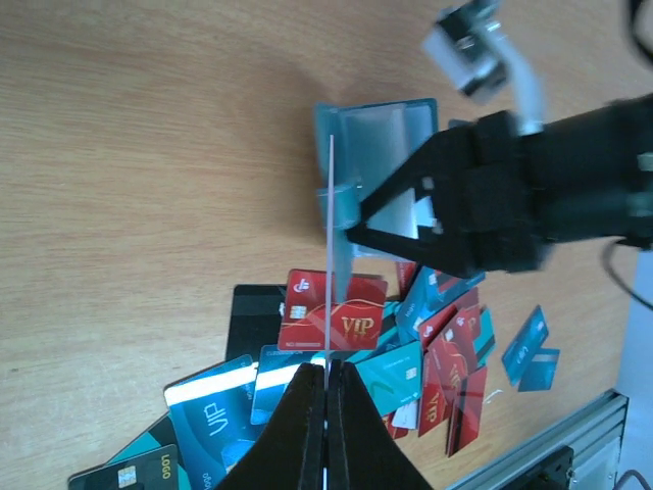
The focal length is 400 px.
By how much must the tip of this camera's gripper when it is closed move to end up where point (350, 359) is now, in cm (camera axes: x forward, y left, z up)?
(20.0, -2.0, -5.3)

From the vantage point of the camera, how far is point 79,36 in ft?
0.589

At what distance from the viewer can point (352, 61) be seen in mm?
264

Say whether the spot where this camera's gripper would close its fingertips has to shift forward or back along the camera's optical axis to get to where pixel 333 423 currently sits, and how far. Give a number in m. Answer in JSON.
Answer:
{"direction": "back", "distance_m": 0.027}

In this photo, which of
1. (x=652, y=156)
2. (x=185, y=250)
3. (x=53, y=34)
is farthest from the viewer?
(x=185, y=250)

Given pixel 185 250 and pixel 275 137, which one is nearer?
pixel 185 250

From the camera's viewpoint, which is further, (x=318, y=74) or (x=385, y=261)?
(x=385, y=261)

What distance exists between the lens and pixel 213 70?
21.5 centimetres

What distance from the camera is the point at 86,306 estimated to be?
7.75 inches

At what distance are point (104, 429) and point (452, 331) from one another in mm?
270

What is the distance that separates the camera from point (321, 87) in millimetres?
254

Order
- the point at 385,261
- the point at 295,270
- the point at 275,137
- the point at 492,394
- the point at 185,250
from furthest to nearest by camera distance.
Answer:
the point at 492,394, the point at 385,261, the point at 295,270, the point at 275,137, the point at 185,250

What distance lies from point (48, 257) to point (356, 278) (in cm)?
18.6

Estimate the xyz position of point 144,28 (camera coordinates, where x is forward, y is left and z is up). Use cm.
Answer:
(19.3, 8.7, 10.5)

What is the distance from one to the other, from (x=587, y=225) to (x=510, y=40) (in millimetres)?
268

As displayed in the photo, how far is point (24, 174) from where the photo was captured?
0.176 m

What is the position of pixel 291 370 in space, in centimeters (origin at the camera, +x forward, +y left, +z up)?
(27.1, 2.2, -8.7)

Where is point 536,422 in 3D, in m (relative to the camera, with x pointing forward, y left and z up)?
(0.502, -0.270, -0.228)

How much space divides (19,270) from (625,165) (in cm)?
25.7

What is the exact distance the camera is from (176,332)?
0.736 feet

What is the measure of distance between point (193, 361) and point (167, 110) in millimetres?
141

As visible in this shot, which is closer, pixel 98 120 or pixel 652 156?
pixel 652 156

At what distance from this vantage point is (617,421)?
66.9 cm

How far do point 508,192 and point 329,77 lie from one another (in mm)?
150

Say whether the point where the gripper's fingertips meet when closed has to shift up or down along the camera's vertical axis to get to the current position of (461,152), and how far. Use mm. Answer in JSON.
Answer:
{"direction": "up", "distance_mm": 72}

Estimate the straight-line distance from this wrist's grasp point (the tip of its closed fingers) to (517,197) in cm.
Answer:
10.6

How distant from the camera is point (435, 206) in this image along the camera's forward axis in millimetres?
183
